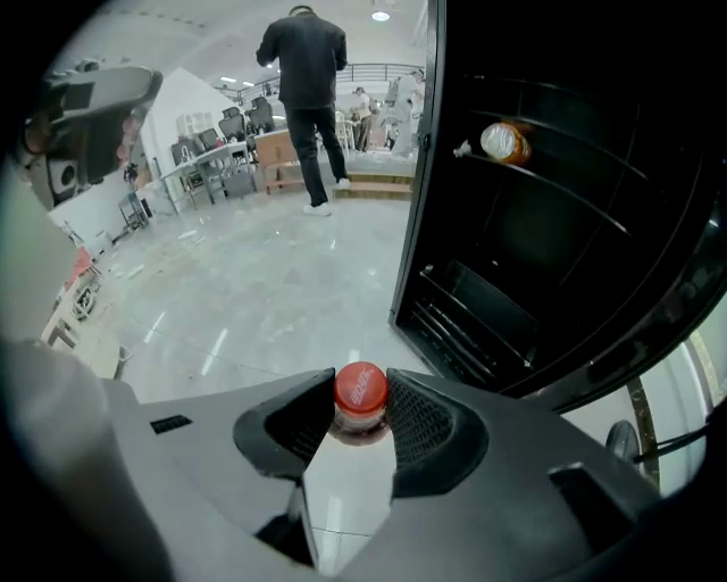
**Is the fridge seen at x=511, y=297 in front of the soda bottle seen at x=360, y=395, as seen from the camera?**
No

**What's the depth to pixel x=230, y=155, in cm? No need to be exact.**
168 cm

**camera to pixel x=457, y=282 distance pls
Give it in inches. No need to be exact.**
19 in

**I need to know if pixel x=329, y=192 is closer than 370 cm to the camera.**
Yes

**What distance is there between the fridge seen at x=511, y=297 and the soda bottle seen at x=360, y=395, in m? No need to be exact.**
0.48 m

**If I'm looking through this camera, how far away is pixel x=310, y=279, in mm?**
797 mm

